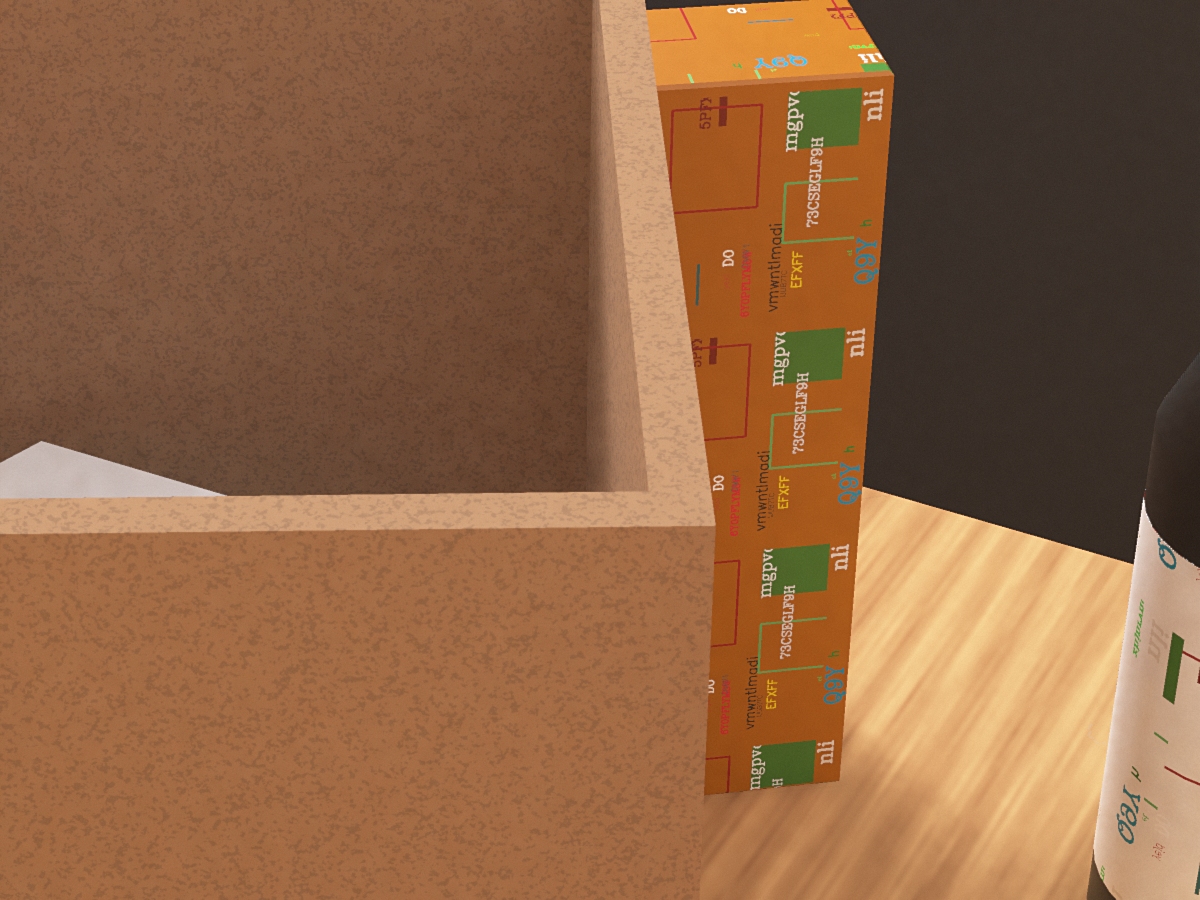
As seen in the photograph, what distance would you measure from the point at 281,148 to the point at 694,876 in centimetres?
20.4

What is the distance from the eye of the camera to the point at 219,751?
0.367m

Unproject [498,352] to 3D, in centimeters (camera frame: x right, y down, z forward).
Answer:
(-2.0, -2.0, 55.8)

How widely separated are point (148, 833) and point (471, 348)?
0.201m

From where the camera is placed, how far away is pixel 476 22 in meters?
0.519

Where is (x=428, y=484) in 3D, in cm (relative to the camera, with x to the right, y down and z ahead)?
(-3.6, 0.7, 57.5)

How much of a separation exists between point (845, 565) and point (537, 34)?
0.156 m

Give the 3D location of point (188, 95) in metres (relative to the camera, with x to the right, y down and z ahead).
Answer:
(-0.078, -0.067, 0.525)

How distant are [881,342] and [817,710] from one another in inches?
19.51

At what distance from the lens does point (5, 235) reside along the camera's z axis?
0.540 metres

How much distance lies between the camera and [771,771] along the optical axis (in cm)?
64.6

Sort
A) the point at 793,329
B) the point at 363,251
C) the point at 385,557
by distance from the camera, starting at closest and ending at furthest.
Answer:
the point at 385,557 → the point at 363,251 → the point at 793,329

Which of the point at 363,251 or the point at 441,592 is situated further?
the point at 363,251

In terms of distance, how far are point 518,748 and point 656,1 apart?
2.476 ft

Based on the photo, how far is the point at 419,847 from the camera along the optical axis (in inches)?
14.85

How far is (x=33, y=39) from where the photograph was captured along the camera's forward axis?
518mm

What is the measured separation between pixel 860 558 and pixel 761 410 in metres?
0.147

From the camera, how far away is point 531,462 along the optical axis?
573mm

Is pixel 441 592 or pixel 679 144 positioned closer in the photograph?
pixel 441 592

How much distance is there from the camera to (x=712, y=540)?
352 millimetres

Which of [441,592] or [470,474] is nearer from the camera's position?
[441,592]

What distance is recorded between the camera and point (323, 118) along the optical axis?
1.735 ft

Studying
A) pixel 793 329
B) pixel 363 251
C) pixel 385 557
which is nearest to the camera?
pixel 385 557
